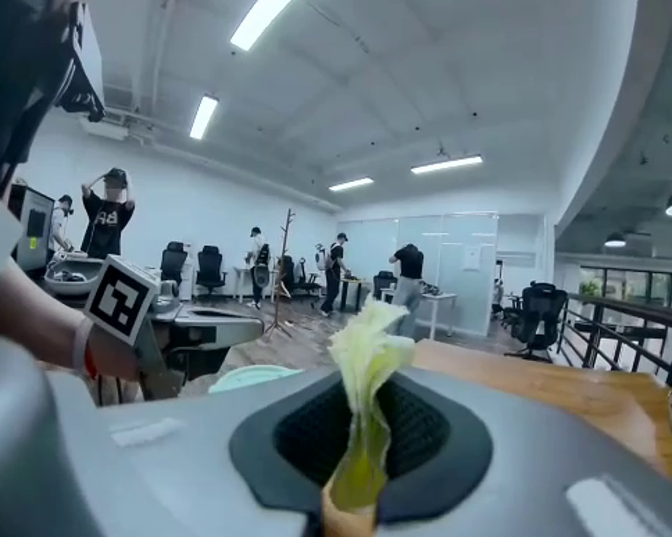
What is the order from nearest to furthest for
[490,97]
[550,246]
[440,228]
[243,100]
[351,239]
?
[490,97], [550,246], [243,100], [440,228], [351,239]

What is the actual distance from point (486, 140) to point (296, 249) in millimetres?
5032

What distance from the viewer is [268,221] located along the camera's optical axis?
16.733ft

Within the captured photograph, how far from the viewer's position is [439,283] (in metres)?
3.993

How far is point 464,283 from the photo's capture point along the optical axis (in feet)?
11.872

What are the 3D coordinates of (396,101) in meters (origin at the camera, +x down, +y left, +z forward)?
(-2.705, -0.903, 2.737)

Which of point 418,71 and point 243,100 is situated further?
point 243,100

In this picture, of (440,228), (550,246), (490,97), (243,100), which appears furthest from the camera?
(440,228)

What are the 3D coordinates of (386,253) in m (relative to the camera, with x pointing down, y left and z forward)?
(-0.371, -1.230, 4.987)

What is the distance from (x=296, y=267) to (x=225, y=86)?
4.294 metres

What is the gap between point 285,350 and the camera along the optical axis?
98.57 inches

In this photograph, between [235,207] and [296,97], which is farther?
[235,207]

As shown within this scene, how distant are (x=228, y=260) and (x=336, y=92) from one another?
3.975m

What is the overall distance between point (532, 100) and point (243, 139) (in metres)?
5.497

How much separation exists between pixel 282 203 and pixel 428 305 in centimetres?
430.9

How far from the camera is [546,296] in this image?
1647mm

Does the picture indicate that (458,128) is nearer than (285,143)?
Yes

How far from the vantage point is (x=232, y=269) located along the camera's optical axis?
462.9 centimetres

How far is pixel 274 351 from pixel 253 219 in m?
3.450

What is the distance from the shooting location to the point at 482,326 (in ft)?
10.802

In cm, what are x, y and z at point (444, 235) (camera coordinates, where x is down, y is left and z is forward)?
(-69.4, -226.1, 396.4)

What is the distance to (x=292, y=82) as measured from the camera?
8.716ft

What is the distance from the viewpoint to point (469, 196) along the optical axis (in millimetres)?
3575
